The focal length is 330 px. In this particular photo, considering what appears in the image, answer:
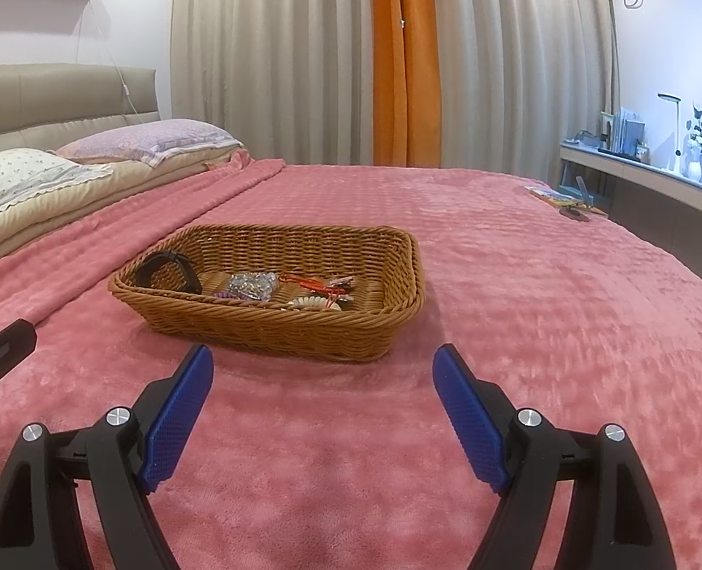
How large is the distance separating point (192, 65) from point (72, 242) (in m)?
1.97

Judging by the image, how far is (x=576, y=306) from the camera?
0.33 metres

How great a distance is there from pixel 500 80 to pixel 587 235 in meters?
1.59

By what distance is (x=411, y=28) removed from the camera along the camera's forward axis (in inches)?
60.40

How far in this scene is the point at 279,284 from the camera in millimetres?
358

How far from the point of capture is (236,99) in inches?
71.00

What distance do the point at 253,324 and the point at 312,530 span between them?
155mm

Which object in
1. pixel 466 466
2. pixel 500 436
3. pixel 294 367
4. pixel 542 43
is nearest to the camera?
pixel 500 436

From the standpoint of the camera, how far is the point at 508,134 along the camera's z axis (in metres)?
1.77

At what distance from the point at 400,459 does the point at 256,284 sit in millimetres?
211

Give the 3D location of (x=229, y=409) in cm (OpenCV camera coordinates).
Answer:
(-8.4, 8.9, 21.4)

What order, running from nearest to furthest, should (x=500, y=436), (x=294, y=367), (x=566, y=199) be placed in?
(x=500, y=436), (x=294, y=367), (x=566, y=199)

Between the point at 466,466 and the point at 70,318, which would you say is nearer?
the point at 466,466

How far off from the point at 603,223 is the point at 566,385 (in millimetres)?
730

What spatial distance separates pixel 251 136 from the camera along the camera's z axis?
1902 millimetres

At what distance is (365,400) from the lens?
22.8cm

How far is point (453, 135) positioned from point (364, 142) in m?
0.56

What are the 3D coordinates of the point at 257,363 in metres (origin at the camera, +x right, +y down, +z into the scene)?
(-0.075, 0.065, 0.261)

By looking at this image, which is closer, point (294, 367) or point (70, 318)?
point (294, 367)

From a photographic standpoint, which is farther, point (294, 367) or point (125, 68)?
point (125, 68)

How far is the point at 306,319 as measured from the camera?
224mm

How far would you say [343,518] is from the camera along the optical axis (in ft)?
0.48

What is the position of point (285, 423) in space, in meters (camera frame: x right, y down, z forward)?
(-0.042, 0.093, 0.206)
